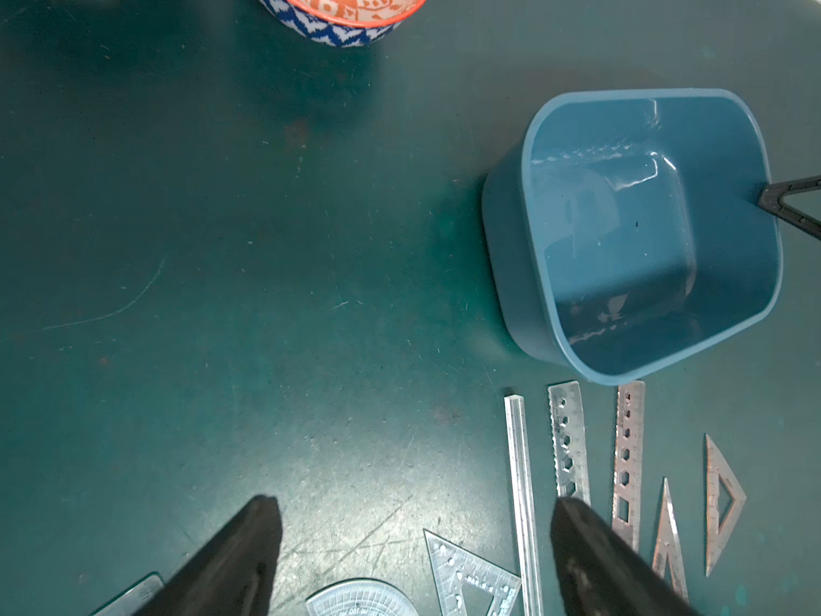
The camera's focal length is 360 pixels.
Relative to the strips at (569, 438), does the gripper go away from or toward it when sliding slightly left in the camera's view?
Away from.
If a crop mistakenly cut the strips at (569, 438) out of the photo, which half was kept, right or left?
Left.
